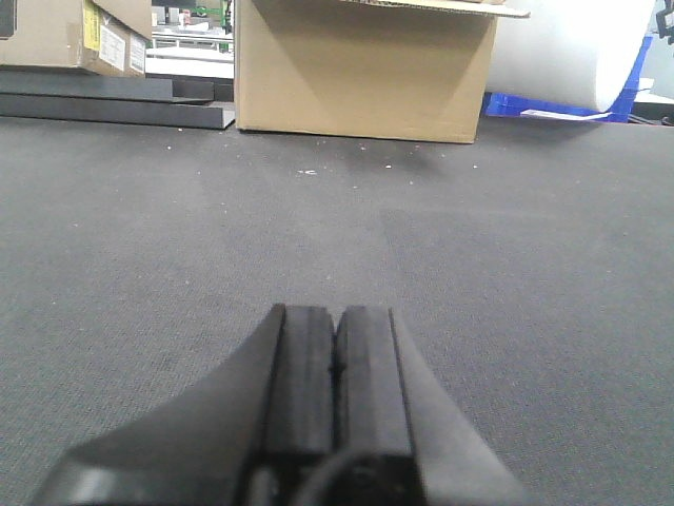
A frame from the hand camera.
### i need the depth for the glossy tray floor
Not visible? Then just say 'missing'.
missing

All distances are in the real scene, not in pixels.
### Determine the distance from point <559, 269> to point <335, 152>.
Roughly 43.6cm in a straight line.

